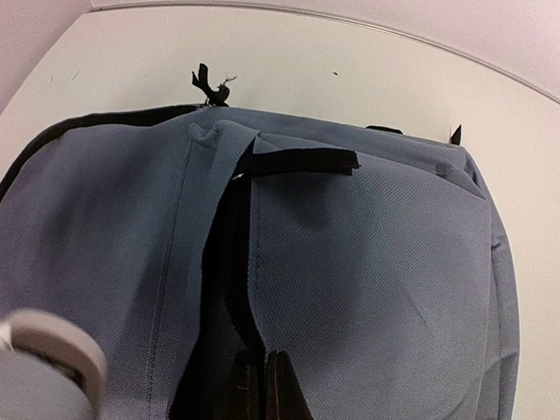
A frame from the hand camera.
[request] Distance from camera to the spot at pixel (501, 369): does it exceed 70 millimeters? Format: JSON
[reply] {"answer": true}
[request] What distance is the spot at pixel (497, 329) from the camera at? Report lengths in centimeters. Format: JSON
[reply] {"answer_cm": 15.7}
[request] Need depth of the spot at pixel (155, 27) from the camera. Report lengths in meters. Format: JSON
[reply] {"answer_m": 0.412}
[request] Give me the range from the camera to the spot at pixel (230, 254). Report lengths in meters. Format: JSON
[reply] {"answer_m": 0.144}
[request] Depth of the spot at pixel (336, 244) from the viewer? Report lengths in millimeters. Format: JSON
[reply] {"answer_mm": 148}
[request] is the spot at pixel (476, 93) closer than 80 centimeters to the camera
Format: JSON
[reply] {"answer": true}
